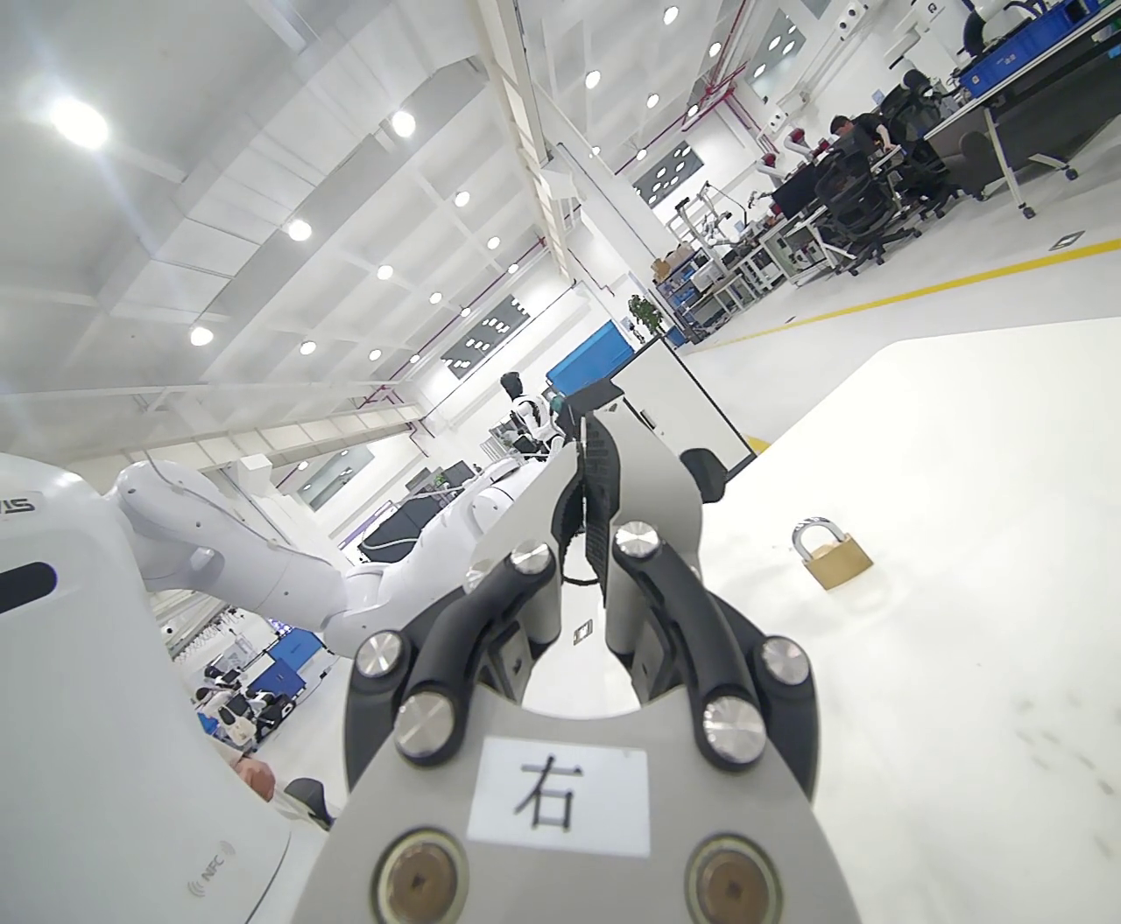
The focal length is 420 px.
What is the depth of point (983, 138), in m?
2.441
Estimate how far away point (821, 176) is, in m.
3.858
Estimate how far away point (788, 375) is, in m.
3.116
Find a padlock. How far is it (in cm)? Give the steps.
Location: (842, 559)
Edge pixels: (806, 568), (847, 534)
Size in pixels = √((847 - 806)² + (568 - 534)²) = 53 px
Actual size ≈ 4.4 cm
Depth = focal length · actual size / size in pixels = 420 · 4.4 / 53 = 34.9 cm
